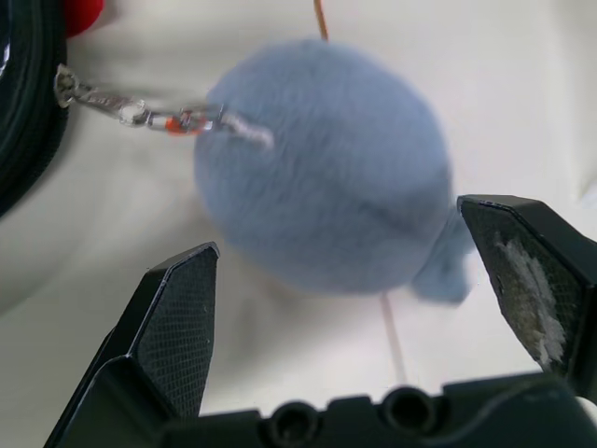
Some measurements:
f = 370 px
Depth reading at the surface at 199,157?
0.115 m
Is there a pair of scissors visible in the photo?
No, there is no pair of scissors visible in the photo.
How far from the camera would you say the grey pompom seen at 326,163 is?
0.104 m
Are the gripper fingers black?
Yes, they are black.
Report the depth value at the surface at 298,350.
0.151 m
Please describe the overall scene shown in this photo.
A soft, rounded, blue-grey object with a metal chain attached lies on a pale surface. Two black gripper fingers extend into view from the lower part of the image, one on either side. Part of a black, curved object and a small area of red are visible at the upper left.
